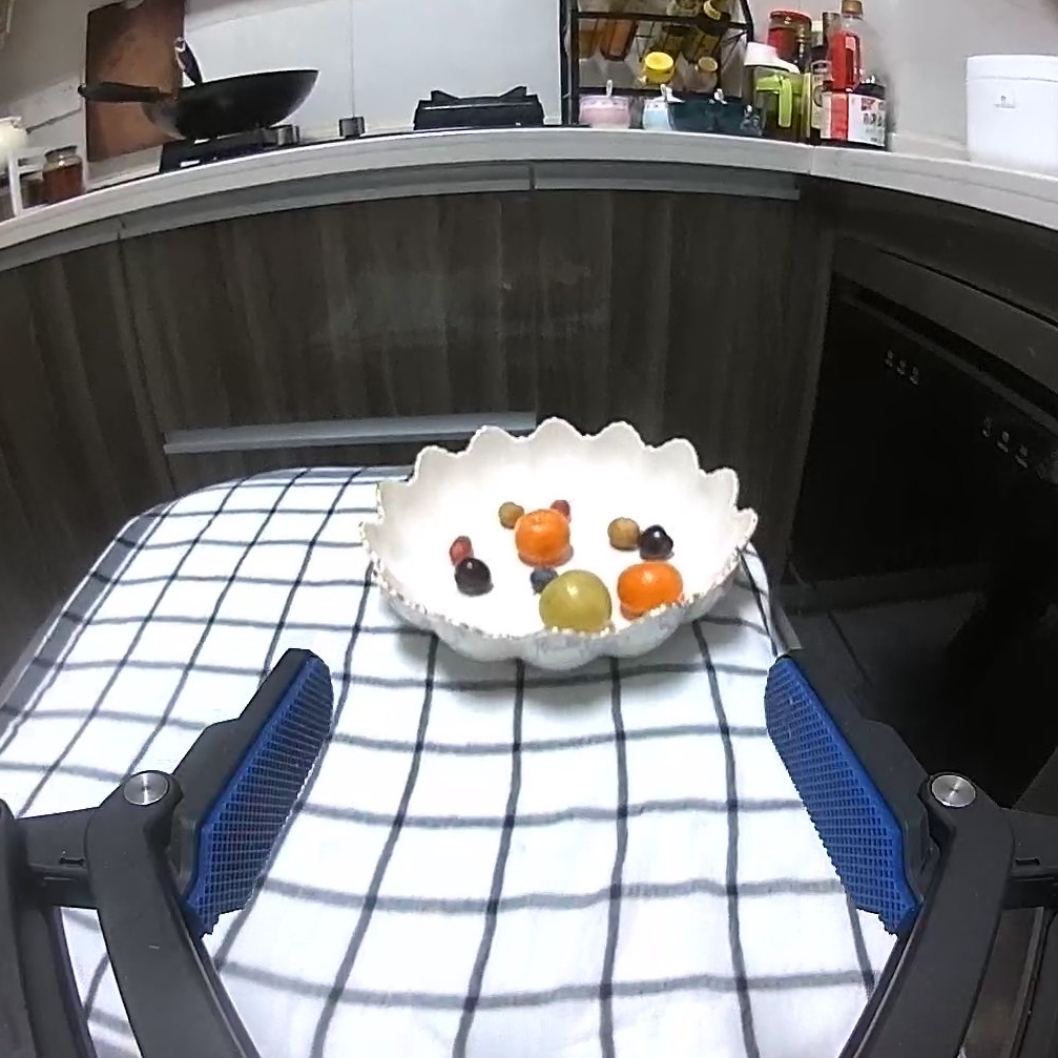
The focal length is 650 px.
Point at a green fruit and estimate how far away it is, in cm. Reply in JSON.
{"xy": [578, 602], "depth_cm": 40.9}
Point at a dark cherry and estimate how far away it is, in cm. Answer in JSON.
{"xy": [473, 574], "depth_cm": 47.6}
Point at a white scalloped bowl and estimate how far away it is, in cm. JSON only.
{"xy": [606, 474], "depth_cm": 58.2}
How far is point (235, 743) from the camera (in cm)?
8.0
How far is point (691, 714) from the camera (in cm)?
36.9
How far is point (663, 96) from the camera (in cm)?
95.3
